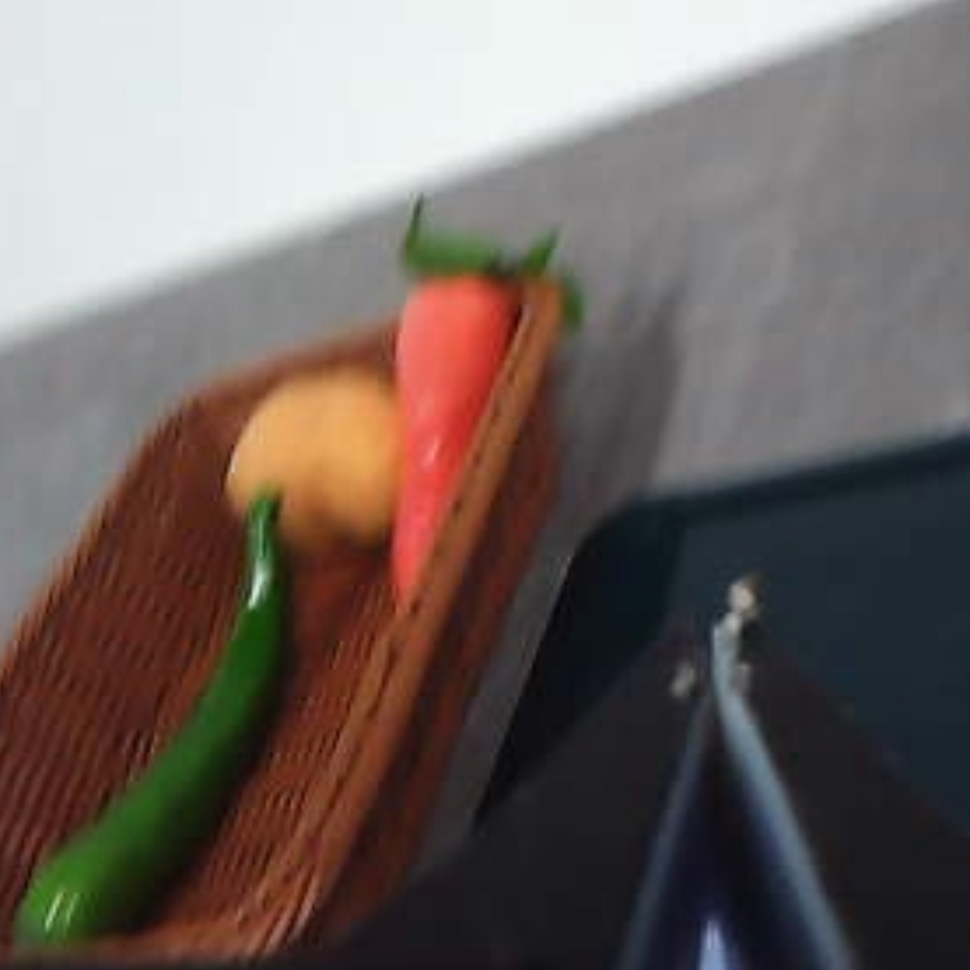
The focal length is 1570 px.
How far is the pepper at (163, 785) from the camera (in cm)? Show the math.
Physical span ≈ 14.0 cm
Edge pixels: (71, 943), (286, 578)
Span in the image = sqrt((286 - 71)^2 + (943 - 578)^2) = 424 px
Depth = focal length * physical span / span in the image = 1570 * 14.0 / 424 = 51.8 cm
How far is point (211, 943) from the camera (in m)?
0.376
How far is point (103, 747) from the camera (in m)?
0.549
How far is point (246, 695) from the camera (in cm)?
52.6
